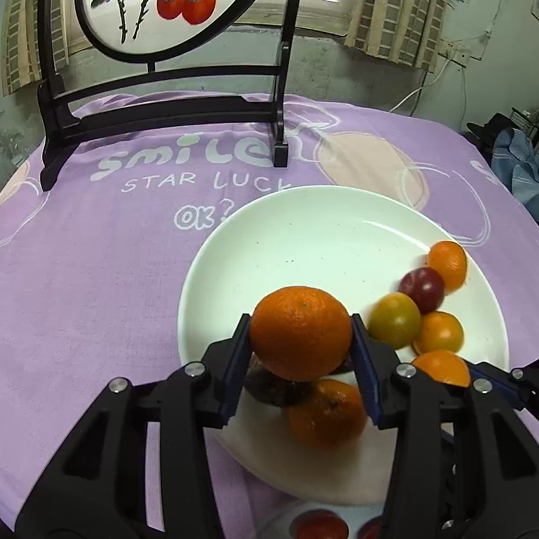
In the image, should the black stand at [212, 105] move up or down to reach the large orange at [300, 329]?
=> down
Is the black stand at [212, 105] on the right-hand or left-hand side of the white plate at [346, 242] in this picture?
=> left
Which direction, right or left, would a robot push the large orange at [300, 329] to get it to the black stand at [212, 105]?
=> left
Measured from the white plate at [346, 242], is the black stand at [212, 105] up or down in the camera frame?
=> up
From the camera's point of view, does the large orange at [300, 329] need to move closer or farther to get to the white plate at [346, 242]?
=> farther
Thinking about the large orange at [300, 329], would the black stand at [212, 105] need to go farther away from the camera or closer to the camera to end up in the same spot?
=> closer
